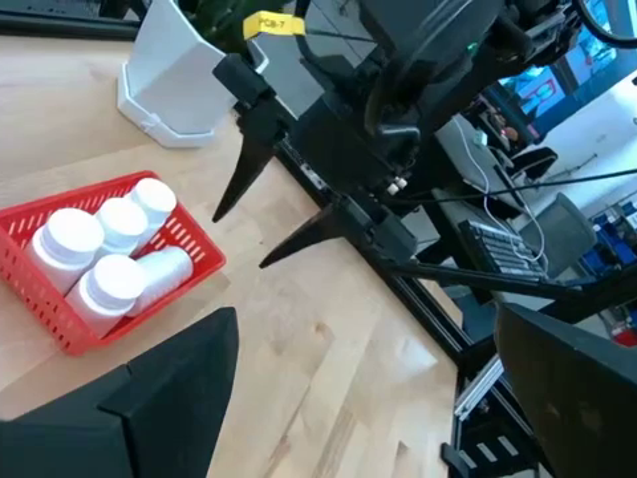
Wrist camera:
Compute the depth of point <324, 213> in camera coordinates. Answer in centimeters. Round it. 30 cm from the camera.
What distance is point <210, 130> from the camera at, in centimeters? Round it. Close to 57 cm.
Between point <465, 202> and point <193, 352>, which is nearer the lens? Point <193, 352> is closest.
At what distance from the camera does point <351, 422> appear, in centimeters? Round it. 49 cm, roughly.
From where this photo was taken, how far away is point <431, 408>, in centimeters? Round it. Close to 62 cm.
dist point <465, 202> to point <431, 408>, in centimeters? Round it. About 64 cm, straight-line.
